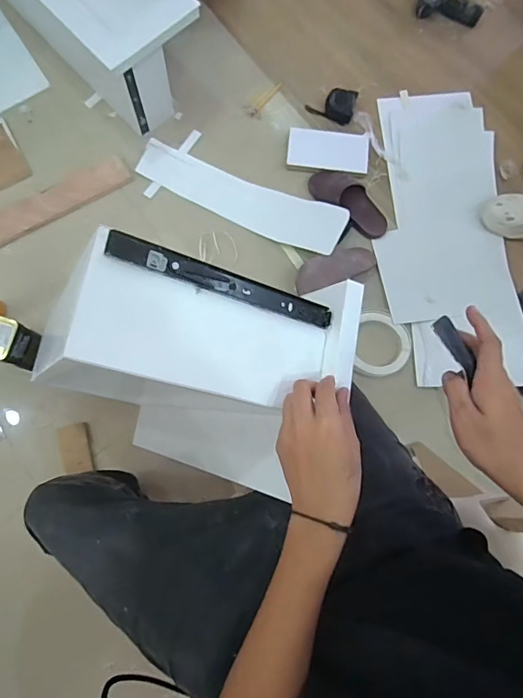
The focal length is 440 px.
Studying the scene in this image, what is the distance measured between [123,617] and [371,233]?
3.369 feet

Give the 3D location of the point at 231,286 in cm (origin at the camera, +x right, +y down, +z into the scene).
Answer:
(-3.2, -6.2, 43.3)

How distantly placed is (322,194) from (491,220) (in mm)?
456

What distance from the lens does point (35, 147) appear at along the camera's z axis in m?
1.19

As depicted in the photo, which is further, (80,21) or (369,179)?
(369,179)

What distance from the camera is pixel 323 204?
115.8 cm

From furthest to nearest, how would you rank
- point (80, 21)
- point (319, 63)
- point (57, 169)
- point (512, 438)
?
point (319, 63) → point (57, 169) → point (80, 21) → point (512, 438)

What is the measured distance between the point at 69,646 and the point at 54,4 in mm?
1943

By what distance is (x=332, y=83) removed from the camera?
1.33m

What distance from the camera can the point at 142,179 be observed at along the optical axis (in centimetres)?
119.1

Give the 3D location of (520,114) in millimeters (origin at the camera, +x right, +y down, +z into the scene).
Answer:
(758, -692, 1339)

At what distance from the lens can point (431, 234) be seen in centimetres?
120.6

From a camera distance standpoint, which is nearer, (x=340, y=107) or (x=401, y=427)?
(x=401, y=427)

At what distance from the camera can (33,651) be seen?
1465 millimetres

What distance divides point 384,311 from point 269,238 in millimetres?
359

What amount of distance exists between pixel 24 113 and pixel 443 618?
147.9 cm

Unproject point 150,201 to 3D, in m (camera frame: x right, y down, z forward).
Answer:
(-0.308, -0.406, 1.180)

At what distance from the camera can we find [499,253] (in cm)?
120.8

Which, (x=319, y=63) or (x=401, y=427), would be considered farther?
(x=319, y=63)

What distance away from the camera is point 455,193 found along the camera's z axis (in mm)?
1241

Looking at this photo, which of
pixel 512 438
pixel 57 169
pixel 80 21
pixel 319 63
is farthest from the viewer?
pixel 319 63

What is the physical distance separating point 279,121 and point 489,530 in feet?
3.71

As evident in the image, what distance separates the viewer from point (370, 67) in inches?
52.28
